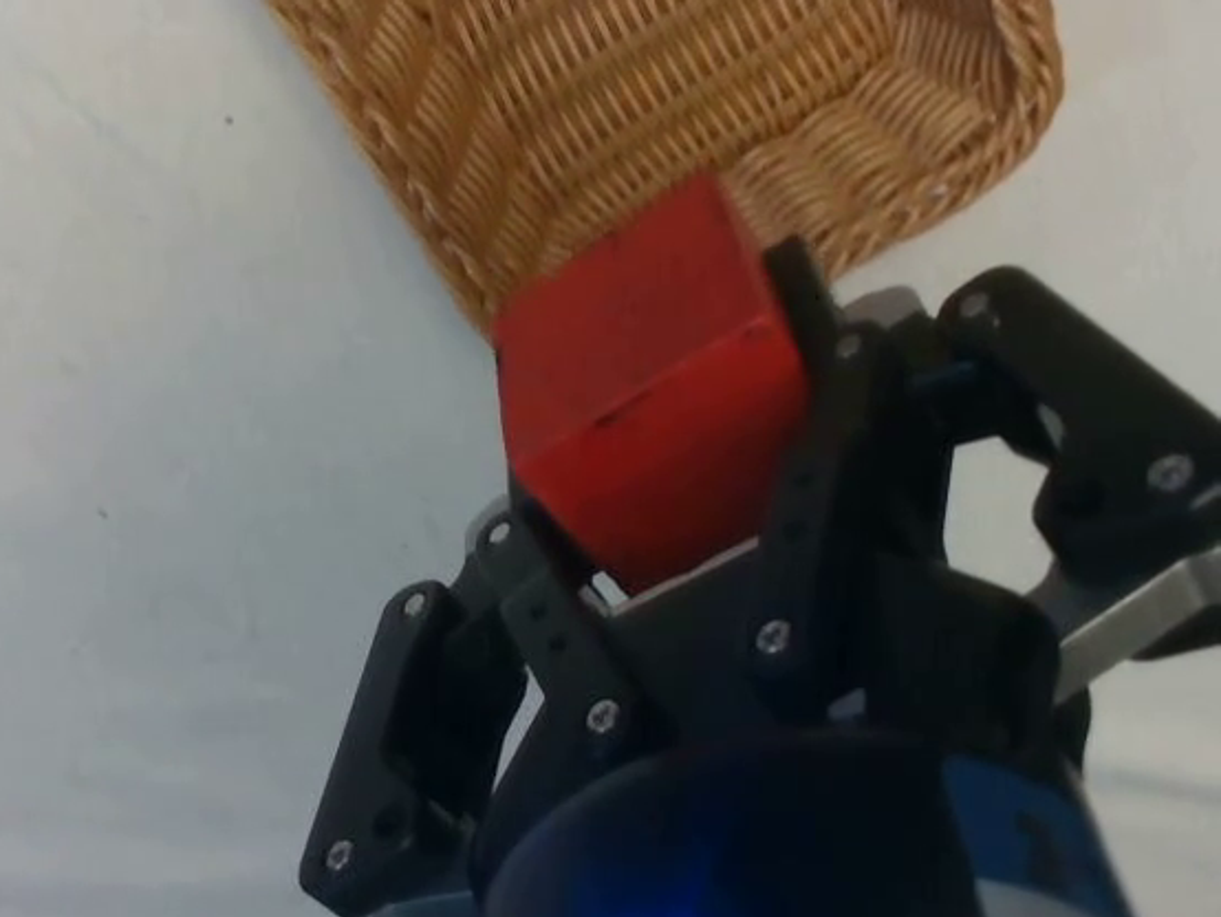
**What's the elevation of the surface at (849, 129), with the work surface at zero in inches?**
1.0 inches.

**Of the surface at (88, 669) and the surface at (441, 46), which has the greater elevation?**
The surface at (441, 46).

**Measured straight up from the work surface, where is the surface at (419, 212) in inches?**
2.3 inches.

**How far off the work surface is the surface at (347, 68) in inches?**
2.5 inches.

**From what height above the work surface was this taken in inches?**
17.9 inches.

